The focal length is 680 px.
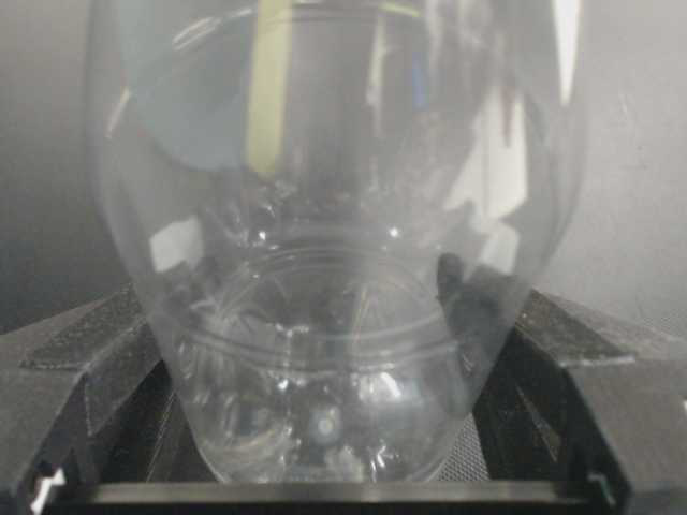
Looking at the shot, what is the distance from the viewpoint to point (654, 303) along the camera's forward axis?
146 millimetres

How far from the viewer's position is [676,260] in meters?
0.147

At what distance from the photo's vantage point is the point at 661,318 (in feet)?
0.476

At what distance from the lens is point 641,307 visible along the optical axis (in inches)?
5.76

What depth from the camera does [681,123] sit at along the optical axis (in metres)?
0.158
